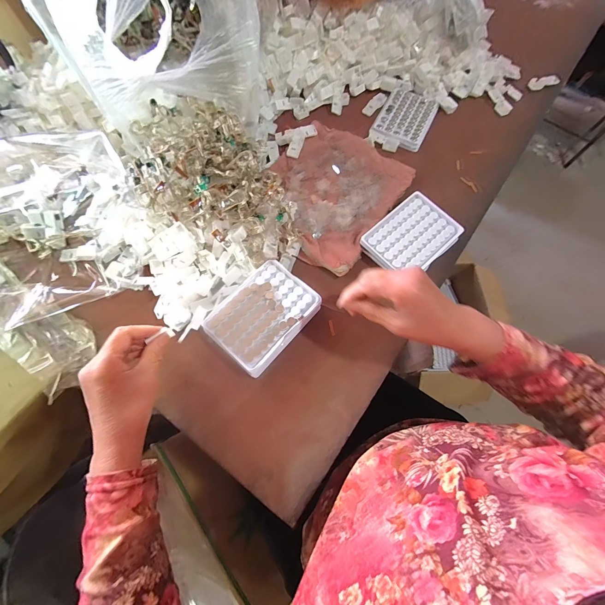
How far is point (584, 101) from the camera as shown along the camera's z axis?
54.08 inches

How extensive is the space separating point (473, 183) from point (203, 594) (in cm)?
99.8

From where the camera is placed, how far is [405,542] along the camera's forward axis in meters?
0.221

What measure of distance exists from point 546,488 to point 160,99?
2.107ft

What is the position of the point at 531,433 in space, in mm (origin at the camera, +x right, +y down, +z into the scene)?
(216, 123, 276)

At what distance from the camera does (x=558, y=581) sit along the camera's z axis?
0.521ft

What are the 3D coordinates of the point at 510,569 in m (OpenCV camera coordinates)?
(0.123, 0.159, 0.174)

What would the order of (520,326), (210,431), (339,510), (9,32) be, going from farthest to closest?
(520,326) → (9,32) → (210,431) → (339,510)

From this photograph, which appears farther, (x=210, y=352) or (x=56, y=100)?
(x=56, y=100)

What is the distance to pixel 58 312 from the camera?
392 millimetres

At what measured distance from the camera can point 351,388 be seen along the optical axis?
0.373 m

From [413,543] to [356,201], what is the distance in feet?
1.348

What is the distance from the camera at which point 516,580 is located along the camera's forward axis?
6.63 inches

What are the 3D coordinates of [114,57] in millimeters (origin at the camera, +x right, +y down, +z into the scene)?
(-206, -268, 321)

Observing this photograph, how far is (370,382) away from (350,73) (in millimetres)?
559

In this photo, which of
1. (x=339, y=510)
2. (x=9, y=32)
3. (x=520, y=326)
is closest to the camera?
(x=339, y=510)

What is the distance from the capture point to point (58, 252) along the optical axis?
425mm

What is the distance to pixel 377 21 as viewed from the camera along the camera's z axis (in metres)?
0.530

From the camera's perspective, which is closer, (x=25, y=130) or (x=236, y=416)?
(x=236, y=416)

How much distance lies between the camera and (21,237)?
0.423 metres

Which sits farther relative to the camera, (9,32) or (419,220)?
(9,32)

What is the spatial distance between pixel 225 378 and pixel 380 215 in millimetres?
327

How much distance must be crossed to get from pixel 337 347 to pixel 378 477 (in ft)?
0.503
